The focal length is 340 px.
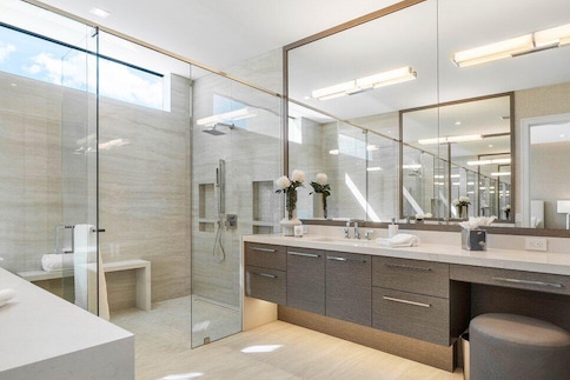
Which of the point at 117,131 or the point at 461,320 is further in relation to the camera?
the point at 117,131

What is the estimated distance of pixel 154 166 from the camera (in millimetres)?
4347

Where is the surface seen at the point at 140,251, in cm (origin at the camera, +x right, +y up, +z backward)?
(-166, -73, -414)

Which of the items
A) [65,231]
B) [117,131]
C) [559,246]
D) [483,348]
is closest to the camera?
[483,348]

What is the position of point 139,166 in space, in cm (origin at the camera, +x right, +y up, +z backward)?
(-168, 26, -422)

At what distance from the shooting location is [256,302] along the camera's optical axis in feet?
10.7

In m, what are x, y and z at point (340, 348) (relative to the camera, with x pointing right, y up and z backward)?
(0.46, -1.30, -2.71)

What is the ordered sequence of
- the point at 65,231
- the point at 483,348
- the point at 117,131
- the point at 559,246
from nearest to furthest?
the point at 483,348, the point at 559,246, the point at 65,231, the point at 117,131

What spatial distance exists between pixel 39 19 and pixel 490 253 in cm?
398

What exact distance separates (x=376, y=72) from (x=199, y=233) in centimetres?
239

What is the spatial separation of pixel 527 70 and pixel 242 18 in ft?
7.64

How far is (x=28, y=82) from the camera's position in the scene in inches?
128

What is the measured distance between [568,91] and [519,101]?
0.26 meters

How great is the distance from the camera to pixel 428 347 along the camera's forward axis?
235 centimetres

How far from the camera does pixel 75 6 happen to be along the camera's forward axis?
3.16 meters

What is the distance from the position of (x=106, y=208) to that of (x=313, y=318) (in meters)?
2.55

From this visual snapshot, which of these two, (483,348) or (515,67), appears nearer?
(483,348)

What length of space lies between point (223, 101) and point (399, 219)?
7.12 feet

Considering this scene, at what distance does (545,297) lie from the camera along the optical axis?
1.94m

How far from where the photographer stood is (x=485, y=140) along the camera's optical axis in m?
2.33

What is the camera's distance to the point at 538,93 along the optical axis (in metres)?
2.11

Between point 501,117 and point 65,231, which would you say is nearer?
point 501,117

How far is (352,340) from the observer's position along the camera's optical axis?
111 inches
